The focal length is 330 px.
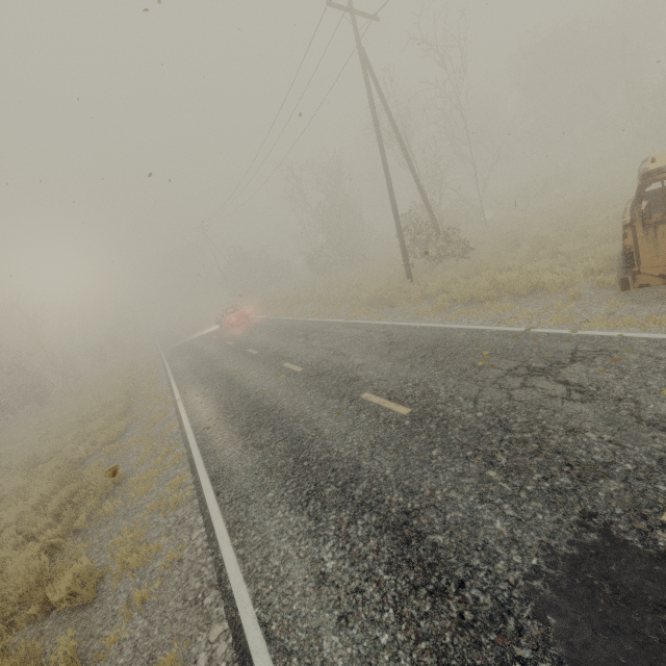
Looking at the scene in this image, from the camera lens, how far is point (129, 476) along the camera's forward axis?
899cm

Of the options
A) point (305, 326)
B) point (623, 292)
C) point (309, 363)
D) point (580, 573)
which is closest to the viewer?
point (580, 573)

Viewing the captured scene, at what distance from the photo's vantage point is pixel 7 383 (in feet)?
79.7

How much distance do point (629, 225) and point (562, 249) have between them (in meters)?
5.14

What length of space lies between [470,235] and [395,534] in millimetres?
20754

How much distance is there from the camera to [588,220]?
13.0 m

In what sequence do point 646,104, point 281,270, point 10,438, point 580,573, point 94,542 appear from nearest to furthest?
point 580,573 < point 94,542 < point 10,438 < point 646,104 < point 281,270

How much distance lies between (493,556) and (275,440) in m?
4.79

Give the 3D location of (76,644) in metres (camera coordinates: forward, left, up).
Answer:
(4.18, 3.22, -3.91)

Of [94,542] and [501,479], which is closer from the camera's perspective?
[501,479]

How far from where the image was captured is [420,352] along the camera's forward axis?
27.5ft

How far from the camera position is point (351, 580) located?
3.71 m

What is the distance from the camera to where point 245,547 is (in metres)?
4.82

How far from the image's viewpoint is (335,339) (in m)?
12.2

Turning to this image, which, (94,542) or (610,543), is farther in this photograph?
(94,542)

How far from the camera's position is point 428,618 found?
3.08 meters

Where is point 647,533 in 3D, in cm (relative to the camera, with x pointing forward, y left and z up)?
(298, -281, -179)

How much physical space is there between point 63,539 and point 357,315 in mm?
11737

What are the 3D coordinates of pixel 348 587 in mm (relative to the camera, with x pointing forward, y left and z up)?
(3654, -166, -2792)

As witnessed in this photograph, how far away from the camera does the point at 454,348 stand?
791 cm

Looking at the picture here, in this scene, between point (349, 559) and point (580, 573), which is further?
point (349, 559)
